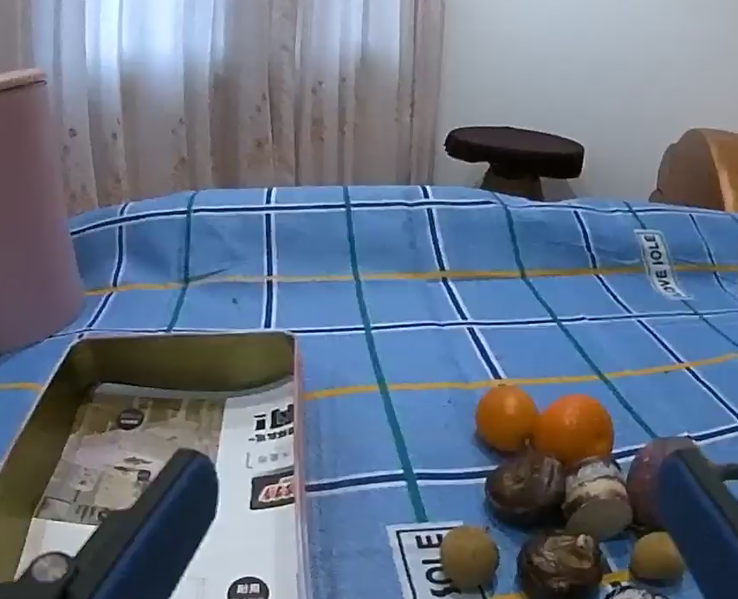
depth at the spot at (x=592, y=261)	49 cm
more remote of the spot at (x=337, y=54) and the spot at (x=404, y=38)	the spot at (x=404, y=38)
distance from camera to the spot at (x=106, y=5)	94 cm
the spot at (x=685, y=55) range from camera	199 cm
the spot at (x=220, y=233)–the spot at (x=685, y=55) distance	246 cm
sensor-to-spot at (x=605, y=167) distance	238 cm
